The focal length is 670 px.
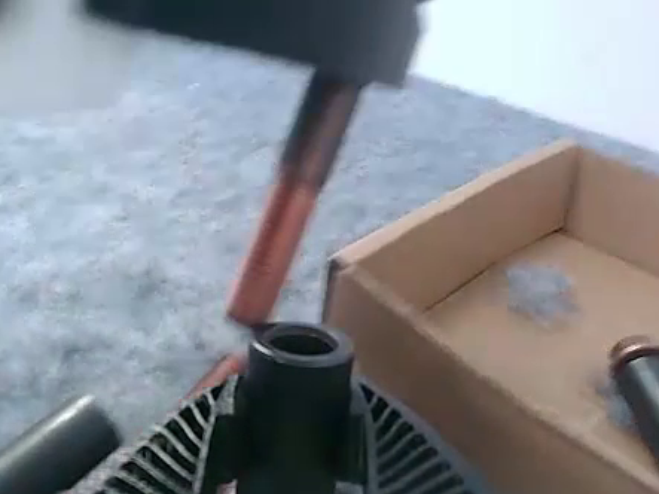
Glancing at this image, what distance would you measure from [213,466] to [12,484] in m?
0.064

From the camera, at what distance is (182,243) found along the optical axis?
0.820 feet

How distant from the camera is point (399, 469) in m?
0.095

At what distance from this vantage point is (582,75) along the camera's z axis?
0.396 metres

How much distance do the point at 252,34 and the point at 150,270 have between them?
17.6cm

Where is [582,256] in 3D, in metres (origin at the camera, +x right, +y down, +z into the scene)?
(0.102, 0.004, 0.270)

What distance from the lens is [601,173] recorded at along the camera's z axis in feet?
0.873

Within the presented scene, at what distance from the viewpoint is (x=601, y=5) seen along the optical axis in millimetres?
378

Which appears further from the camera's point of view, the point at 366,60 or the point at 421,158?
the point at 421,158

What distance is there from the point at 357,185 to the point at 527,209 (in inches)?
3.25

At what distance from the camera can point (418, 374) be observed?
165 mm

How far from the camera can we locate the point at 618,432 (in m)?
0.193

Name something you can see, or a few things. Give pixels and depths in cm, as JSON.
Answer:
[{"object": "bolt", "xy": [293, 183], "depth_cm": 11.2}, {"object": "loose black sleeve", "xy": [31, 470], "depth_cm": 14.6}, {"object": "box wall", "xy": [441, 302], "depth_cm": 23.2}]

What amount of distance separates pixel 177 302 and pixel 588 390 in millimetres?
133

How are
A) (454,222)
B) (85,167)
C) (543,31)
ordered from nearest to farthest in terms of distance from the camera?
(454,222) < (85,167) < (543,31)

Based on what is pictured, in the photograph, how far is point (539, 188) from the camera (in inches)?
9.96

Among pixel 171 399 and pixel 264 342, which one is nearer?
pixel 264 342

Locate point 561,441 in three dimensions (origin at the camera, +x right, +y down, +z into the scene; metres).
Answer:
(0.049, 0.041, 0.141)
